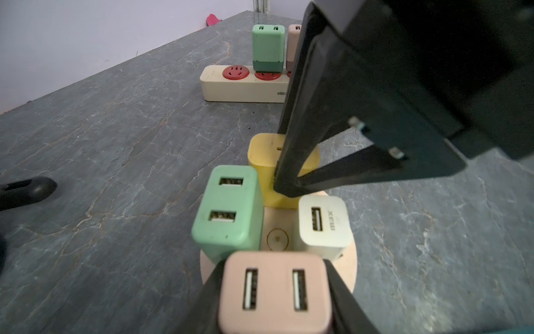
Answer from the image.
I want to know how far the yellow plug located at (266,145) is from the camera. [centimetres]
10.8 centimetres
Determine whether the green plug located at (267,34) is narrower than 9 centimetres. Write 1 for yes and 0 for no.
1
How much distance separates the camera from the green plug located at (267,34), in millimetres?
223 millimetres
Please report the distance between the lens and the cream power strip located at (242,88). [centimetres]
25.3 centimetres
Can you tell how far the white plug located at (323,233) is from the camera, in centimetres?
7.7 centimetres
